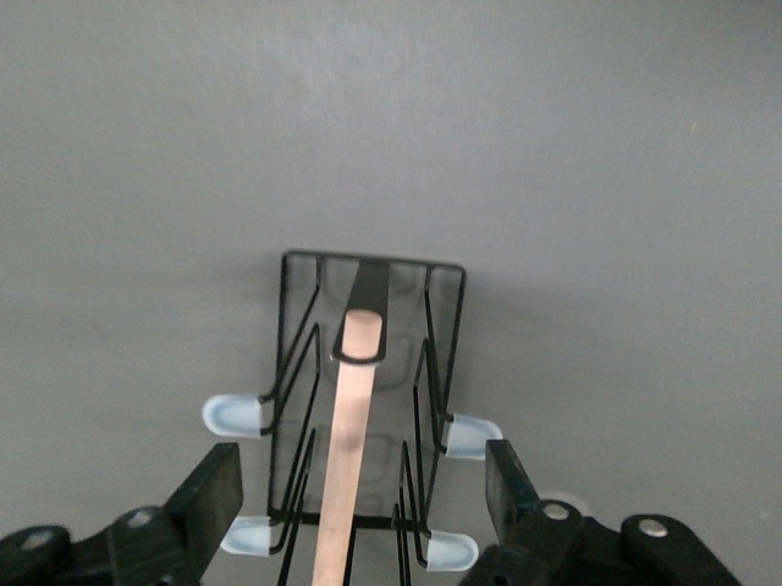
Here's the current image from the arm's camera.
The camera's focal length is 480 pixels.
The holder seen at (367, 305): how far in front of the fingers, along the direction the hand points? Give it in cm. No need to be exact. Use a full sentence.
The approach-axis offset between the TCP and the holder seen at (367, 305) is 3 centimeters.

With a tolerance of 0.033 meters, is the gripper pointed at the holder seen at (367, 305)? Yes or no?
no

